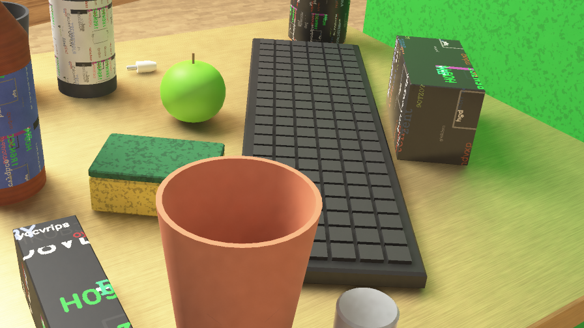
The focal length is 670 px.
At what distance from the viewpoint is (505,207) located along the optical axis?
1.794 ft

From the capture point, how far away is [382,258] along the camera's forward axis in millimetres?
449

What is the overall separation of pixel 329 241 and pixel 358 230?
25mm

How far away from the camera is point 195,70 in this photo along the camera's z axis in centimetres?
60.5

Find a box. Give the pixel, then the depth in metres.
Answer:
(433, 101), 0.572 metres

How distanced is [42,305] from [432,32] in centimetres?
70.5

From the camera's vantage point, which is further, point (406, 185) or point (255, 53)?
point (255, 53)

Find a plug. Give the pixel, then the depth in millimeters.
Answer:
(143,66), 720 millimeters

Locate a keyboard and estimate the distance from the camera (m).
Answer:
(339,153), 0.575 m

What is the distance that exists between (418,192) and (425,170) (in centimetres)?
4.0

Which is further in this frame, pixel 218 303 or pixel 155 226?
pixel 155 226

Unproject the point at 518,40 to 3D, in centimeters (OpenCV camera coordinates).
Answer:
(27.3, -14.9, 80.5)

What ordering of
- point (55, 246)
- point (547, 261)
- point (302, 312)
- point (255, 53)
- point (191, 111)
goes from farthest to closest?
point (255, 53)
point (191, 111)
point (547, 261)
point (302, 312)
point (55, 246)

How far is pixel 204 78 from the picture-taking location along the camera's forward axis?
0.60 meters

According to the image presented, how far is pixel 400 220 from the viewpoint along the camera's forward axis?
1.604 ft

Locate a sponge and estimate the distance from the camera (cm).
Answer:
(140, 170), 48.6 cm

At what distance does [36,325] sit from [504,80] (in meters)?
0.64

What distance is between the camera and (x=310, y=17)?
0.81 metres

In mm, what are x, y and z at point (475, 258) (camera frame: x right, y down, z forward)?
(133, 69, 485)

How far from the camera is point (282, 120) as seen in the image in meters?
0.62

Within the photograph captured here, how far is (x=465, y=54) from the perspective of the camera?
638 millimetres
